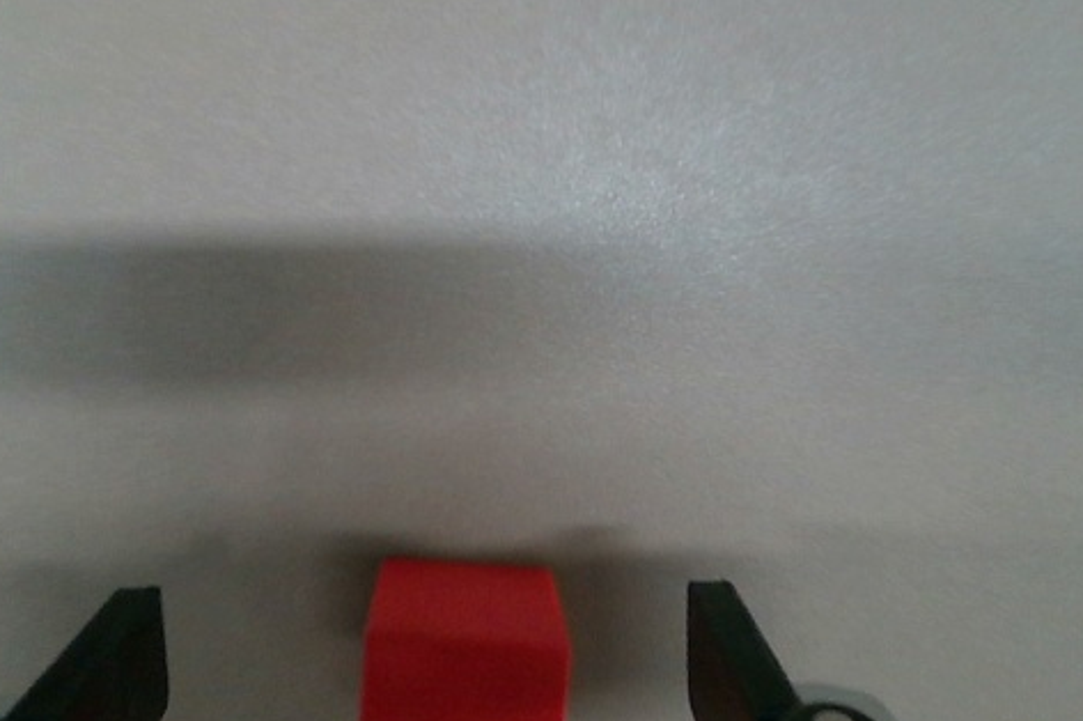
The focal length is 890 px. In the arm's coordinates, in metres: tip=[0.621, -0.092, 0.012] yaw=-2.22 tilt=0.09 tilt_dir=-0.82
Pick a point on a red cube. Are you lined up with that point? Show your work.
Red cube: at (462, 685)
Where the gripper would land: (426, 600)
Error right in the picture ≈ 0.006 m
Error up in the picture ≈ -0.007 m
Picture right, in the arm's axes = (cos(yaw), sin(yaw)) = (cos(-2.22), sin(-2.22)) = (-0.605, -0.797)
Picture up, in the arm's axes = (-sin(yaw), cos(yaw)) = (0.797, -0.605)
Move = error right × picture right + error up × picture up = 0.006 × (-0.605, -0.797) + (-0.007) × (0.797, -0.605) = (-0.009, -0.001) m
Goal = tip + move = (0.621, -0.092) + (-0.009, -0.001) = (0.612, -0.093) m
Length of the move = √((-0.009)² + (-0.001)²) = 0.009 m
Lined up (within 0.02 m)? 0.009 < 0.02, so yes
